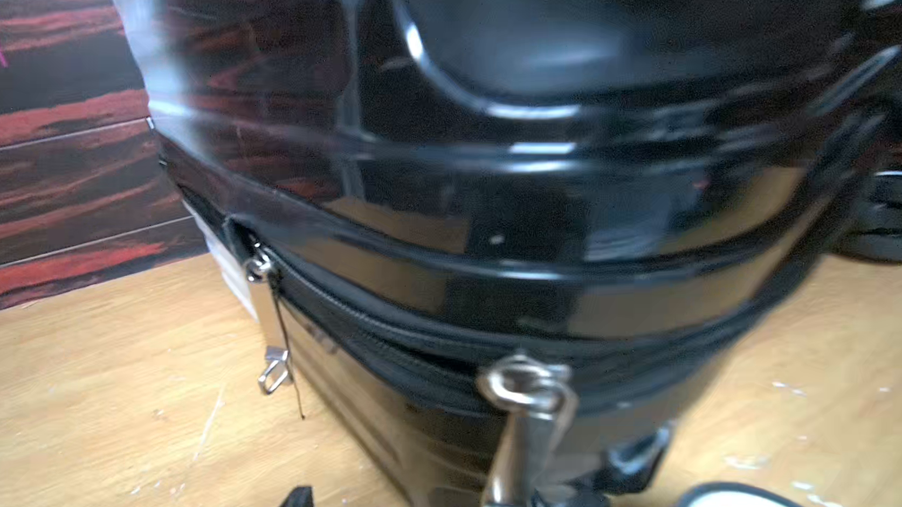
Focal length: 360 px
Aligning with the zippers at (378, 334). Lateral correction? Vertical correction? Reply in plain English. Answer: I'd say 0.5 cm left and 3.9 cm up.
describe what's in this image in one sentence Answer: A close-up of a glossy black hard-shell case with a partly open zipper and silver pulls, sitting on a light wood-look surface with dark red and black wood-grain panelling behind it.
In the direction the gripper is pointing, how far off is the zippers at (378, 334)? Reply in plain English. Answer: About 1.4 cm, forward only.
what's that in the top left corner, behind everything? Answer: It's a wall or panel with a dark red and black wood-grain pattern.
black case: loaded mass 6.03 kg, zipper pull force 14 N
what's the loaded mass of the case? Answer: The loaded mass of the case is 6.03 kg.
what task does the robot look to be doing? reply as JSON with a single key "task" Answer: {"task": "opening or closing the zipper on a case"}
